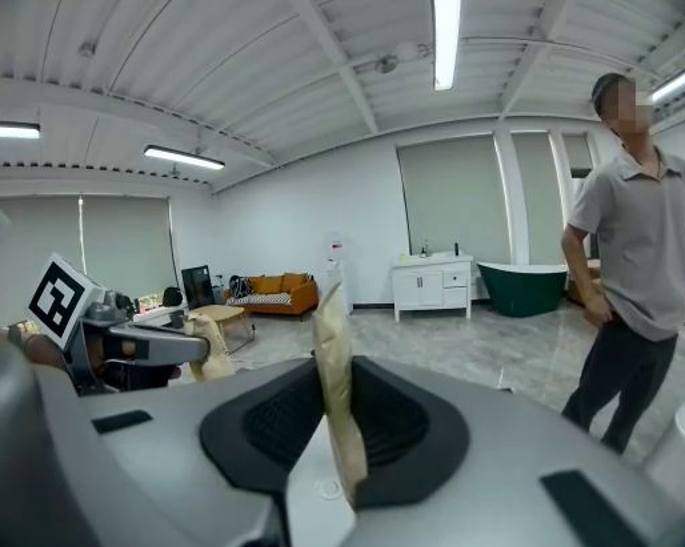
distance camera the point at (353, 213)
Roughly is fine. 3.1m
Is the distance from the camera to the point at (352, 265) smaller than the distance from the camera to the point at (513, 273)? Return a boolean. False
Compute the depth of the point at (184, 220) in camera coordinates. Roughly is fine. 3.6m
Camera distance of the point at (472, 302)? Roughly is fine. 2.7m
